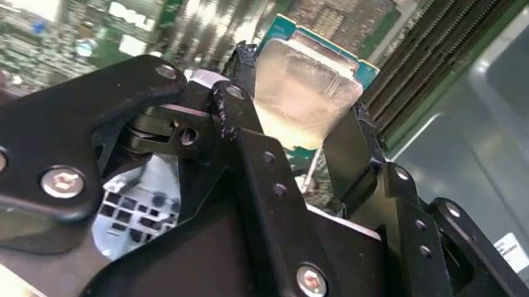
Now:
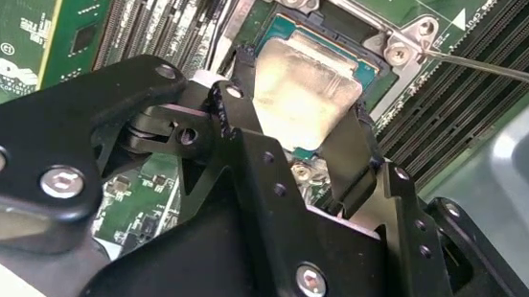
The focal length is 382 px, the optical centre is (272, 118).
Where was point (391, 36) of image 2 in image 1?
out of view
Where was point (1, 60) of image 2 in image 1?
[114, 4]
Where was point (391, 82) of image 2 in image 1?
[395, 18]
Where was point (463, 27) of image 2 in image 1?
out of view
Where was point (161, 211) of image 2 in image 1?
hidden
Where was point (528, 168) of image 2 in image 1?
[496, 79]
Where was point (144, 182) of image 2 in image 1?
hidden
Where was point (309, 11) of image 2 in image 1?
out of view
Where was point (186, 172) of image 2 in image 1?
on the gripper
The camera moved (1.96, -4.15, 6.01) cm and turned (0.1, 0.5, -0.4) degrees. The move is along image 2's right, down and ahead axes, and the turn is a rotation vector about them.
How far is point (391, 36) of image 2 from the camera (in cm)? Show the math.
In image 1: out of view, so can't triangulate
Estimated depth: about 13.9 cm
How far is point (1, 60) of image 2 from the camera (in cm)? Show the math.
In image 1: (114, 4)
Lens distortion: small
Without the rotation = (114, 4) rotated by (-0.1, -0.5, 0.4) degrees = (111, 3)
Disparity in x = 111 - 1 = 110 px
Pixels from centre = 111 - 272 = -161 px
Depth = (focal length * move right - pixels from centre * move ahead) / disparity = (382 * 1.96 - (-161) * 6.01) / 110 = (748.72 - (-967.61)) / 110 = 1716.33 / 110 = 15.6 cm
